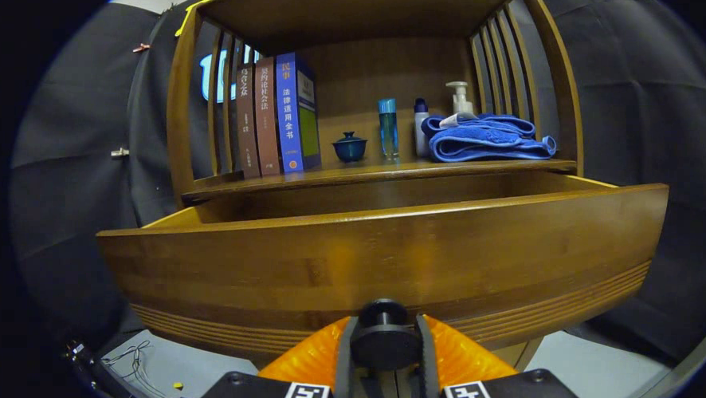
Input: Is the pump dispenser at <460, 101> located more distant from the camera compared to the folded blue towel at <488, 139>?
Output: Yes.
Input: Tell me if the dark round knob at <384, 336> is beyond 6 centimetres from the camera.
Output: Yes.
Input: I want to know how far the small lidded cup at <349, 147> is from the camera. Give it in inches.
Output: 20.2 inches.
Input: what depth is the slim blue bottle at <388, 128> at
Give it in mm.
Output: 511 millimetres.
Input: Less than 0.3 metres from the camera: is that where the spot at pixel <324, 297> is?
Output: Yes.
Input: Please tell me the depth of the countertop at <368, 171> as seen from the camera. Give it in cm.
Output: 29.1 centimetres.
